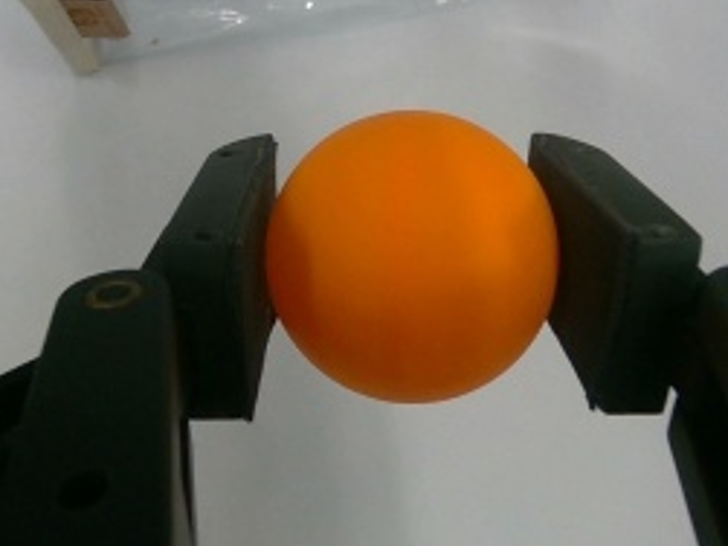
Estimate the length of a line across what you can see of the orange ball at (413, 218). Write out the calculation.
True size: about 4.3 cm
Edge pixels: (413, 111), (413, 402)
Size in pixels = 402 - 111 = 291 px
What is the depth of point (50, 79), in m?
0.268
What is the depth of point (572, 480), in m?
0.257
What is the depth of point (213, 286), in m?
0.076
